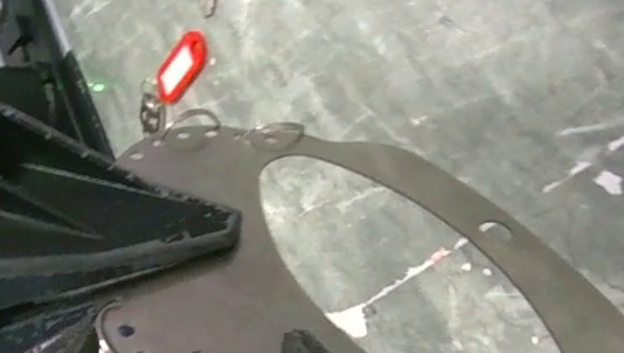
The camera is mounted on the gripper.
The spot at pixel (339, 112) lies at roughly 31.8 centimeters from the camera.
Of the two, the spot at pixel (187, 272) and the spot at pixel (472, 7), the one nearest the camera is the spot at pixel (187, 272).
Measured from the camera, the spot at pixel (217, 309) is 17.7 centimeters away.
